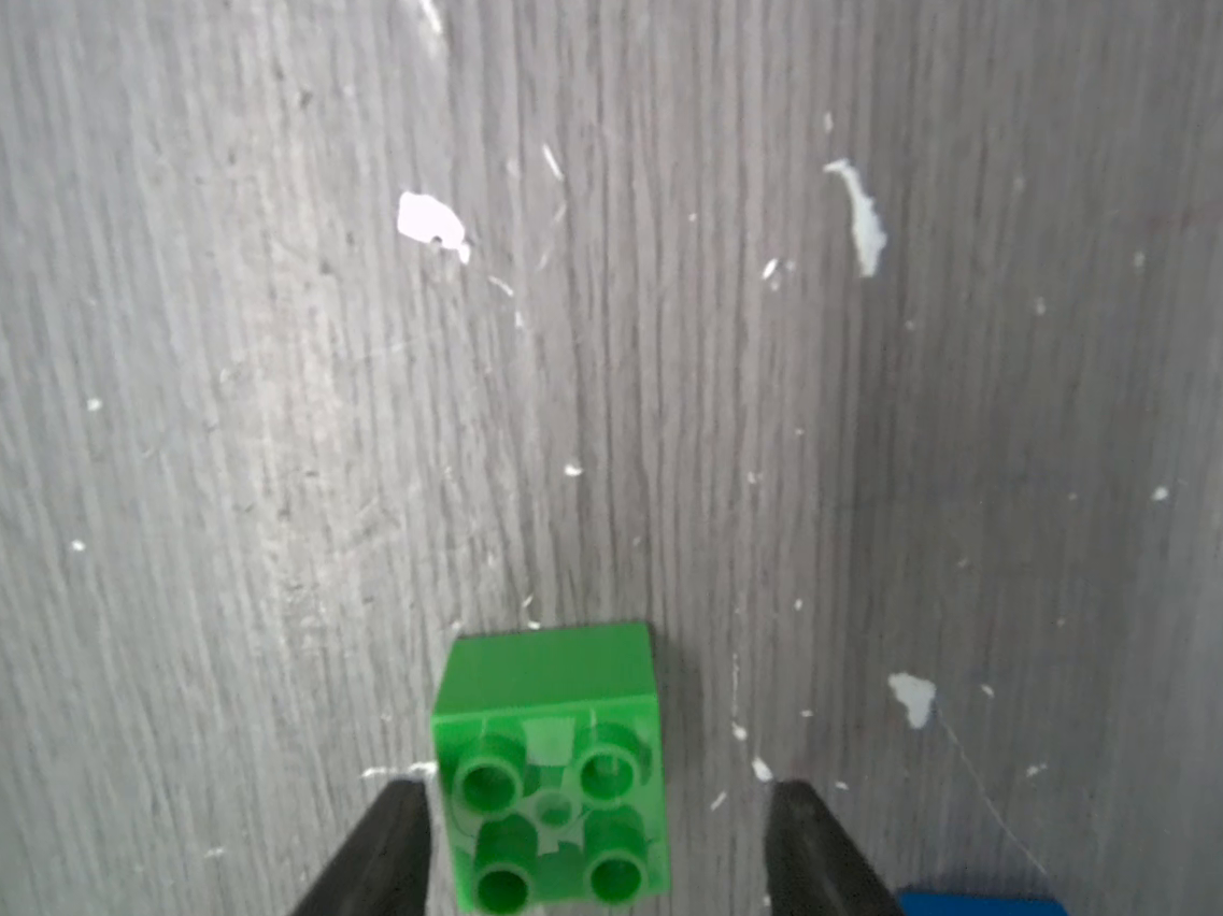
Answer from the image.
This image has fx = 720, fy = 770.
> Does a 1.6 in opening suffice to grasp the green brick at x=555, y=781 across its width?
yes
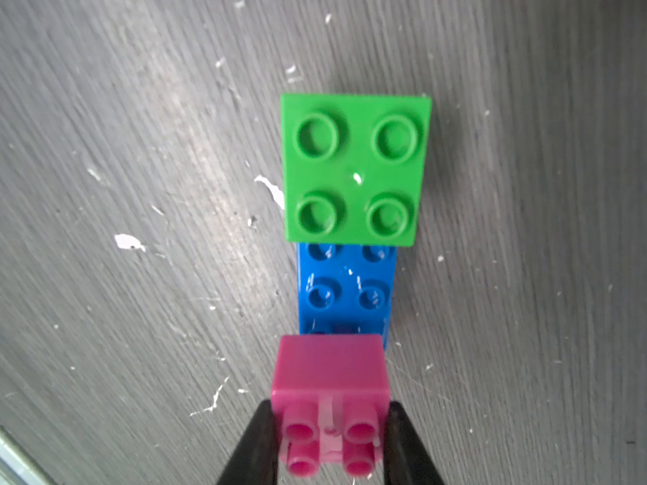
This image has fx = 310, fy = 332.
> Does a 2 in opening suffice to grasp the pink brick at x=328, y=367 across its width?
yes
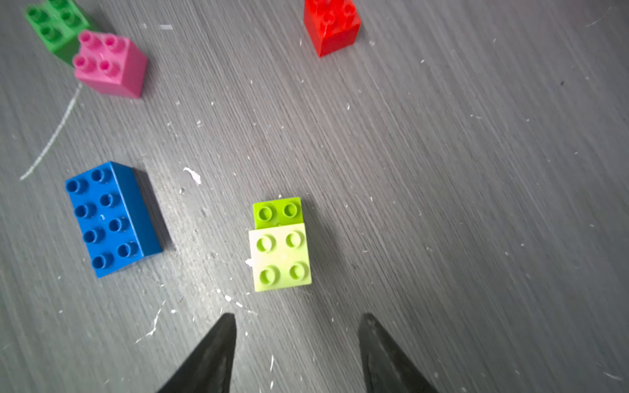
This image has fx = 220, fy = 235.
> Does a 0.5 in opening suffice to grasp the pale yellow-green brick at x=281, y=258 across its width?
no
